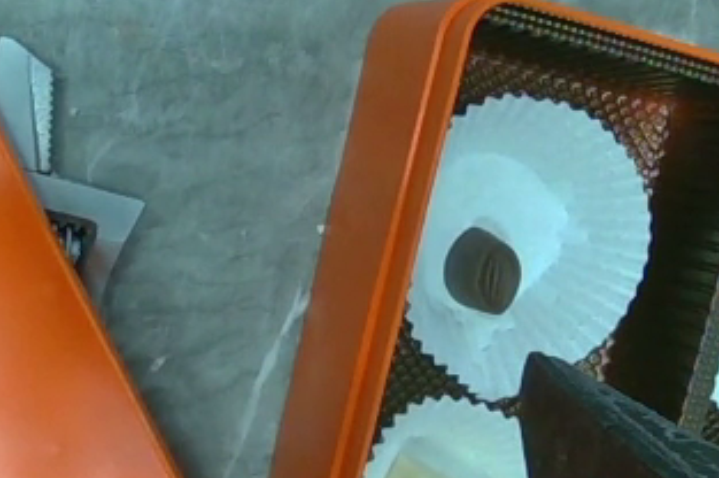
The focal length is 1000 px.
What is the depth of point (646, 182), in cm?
30.9
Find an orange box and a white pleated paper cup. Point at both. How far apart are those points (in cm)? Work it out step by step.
Orange box: at (710, 118), depth ≈ 29.6 cm
White pleated paper cup: at (543, 182), depth ≈ 30.1 cm
Offset in the image plane ≈ 5.3 cm
Depth offset = 30.1 − 29.6 = 0.5 cm
Distance = √(offset in the image plane² + depth offset²) = √(5.3² + 0.5²) = 5.3 cm
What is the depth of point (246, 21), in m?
0.282
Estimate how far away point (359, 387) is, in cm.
25.6
